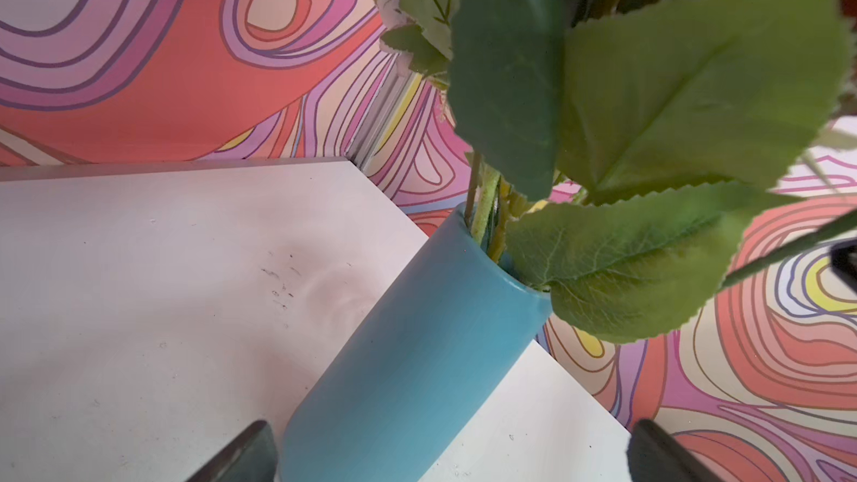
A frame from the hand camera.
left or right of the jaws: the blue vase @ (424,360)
Left

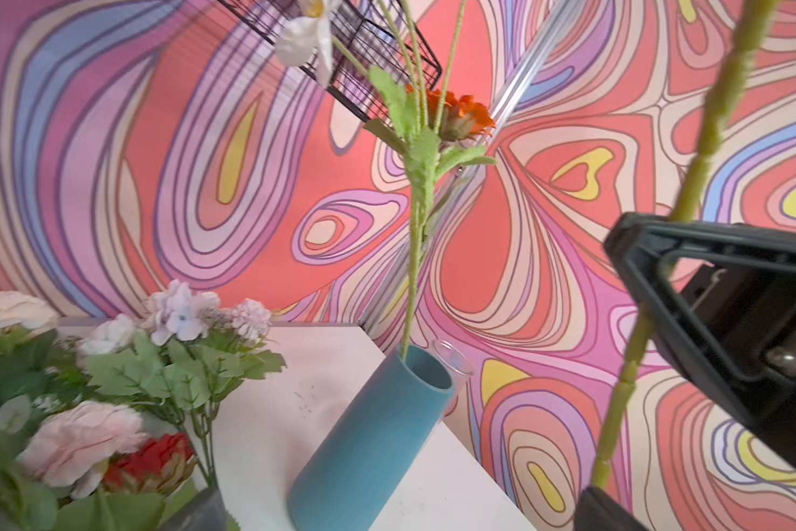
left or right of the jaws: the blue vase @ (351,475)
Left

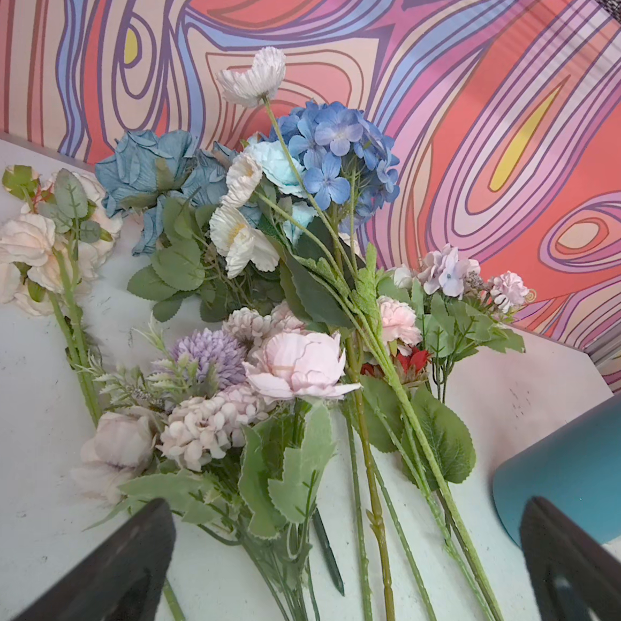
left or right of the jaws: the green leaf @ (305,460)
Left

